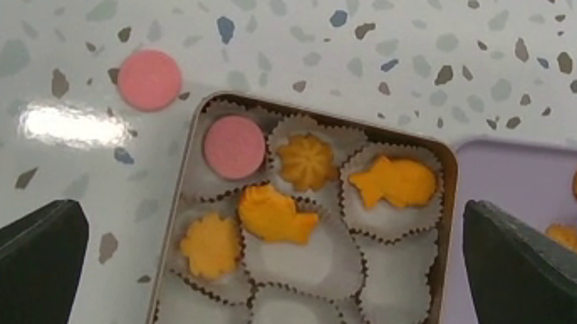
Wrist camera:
Looking through the back of a transparency of this image, is the pink disc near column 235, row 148 on the right or left of the orange fish-shaped cookie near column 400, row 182? Right.
If this photo were rotated 90 degrees counterclockwise, would the pink disc be below or above the orange fish-shaped cookie? Below.
